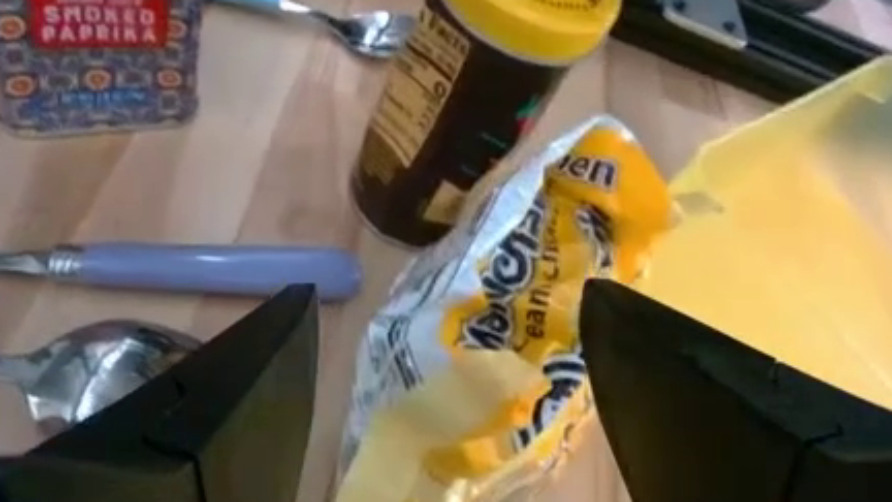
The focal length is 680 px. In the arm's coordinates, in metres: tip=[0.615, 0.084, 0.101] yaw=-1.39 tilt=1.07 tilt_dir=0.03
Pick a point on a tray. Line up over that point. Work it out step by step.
Tray: pixel (859, 251)
Going straight down, the gripper lands at: (433, 368)
Gap right in the picture: about 0.246 m
Gap up in the picture: about 0.134 m
Picture right, in the arm's axes = (cos(yaw), sin(yaw)) = (cos(-1.39), sin(-1.39)) = (0.180, -0.984)
Picture up, in the arm's axes = (-sin(yaw), cos(yaw)) = (0.984, 0.180)
Move = gap right * picture right + gap up * picture up = 0.246 * (0.180, -0.984) + 0.134 * (0.984, 0.180) = (0.176, -0.218) m
Goal = tip + move = (0.615, 0.084) + (0.176, -0.218) = (0.791, -0.134) m
Length of the move = sqrt(0.176^2 + (-0.218)^2) = 0.280 m
Lined up before moving (within 0.02 m)? 0.280 >= 0.02, so no
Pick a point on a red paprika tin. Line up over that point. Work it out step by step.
Red paprika tin: pixel (79, 5)
Going straight down, the gripper lands at: (433, 368)
Gap right in the picture: about -0.094 m
Gap up in the picture: about 0.109 m
Picture right, in the arm's axes = (cos(yaw), sin(yaw)) = (cos(-1.39), sin(-1.39)) = (0.180, -0.984)
Picture up, in the arm's axes = (-sin(yaw), cos(yaw)) = (0.984, 0.180)
Move = gap right * picture right + gap up * picture up = -0.094 * (0.180, -0.984) + 0.109 * (0.984, 0.180) = (0.090, 0.112) m
Goal = tip + move = (0.615, 0.084) + (0.090, 0.112) = (0.705, 0.196) m
Length of the move = sqrt(0.090^2 + 0.112^2) = 0.144 m
Lined up before moving (within 0.02 m)? 0.144 >= 0.02, so no
